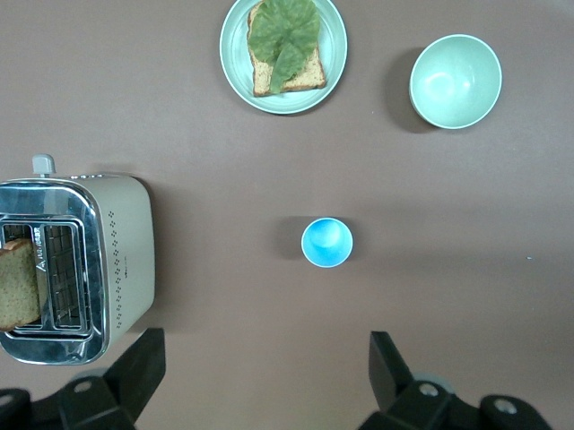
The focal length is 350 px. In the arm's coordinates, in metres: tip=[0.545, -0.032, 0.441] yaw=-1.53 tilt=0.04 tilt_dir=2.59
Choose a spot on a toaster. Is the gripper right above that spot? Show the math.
Toaster: at (88, 226)
Where the gripper would land: (289, 223)
Error right in the image ≈ -0.248 m
Error up in the image ≈ 0.025 m
Image right, in the arm's axes = (cos(yaw), sin(yaw)) = (cos(-1.53), sin(-1.53)) = (0.041, -0.999)
Image up, in the arm's axes = (-sin(yaw), cos(yaw)) = (0.999, 0.041)
Move = error right × image right + error up × image up = -0.248 × (0.041, -0.999) + 0.025 × (0.999, 0.041) = (0.015, 0.249) m
Goal = tip + move = (0.545, -0.032) + (0.015, 0.249) = (0.560, 0.217) m
Distance to move = √(0.015² + 0.249²) = 0.249 m
Lined up (within 0.02 m)? 0.249 ≥ 0.02, so no
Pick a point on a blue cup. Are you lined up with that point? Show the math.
Blue cup: at (327, 239)
Where the gripper would land: (289, 223)
Error right in the image ≈ 0.065 m
Error up in the image ≈ -0.028 m
Image right, in the arm's axes = (cos(yaw), sin(yaw)) = (cos(-1.53), sin(-1.53)) = (0.041, -0.999)
Image up, in the arm's axes = (-sin(yaw), cos(yaw)) = (0.999, 0.041)
Move = error right × image right + error up × image up = 0.065 × (0.041, -0.999) + (-0.028) × (0.999, 0.041) = (-0.025, -0.066) m
Goal = tip + move = (0.545, -0.032) + (-0.025, -0.066) = (0.520, -0.098) m
Distance to move = √((-0.025)² + (-0.066)²) = 0.071 m
Lined up (within 0.02 m)? 0.071 ≥ 0.02, so no
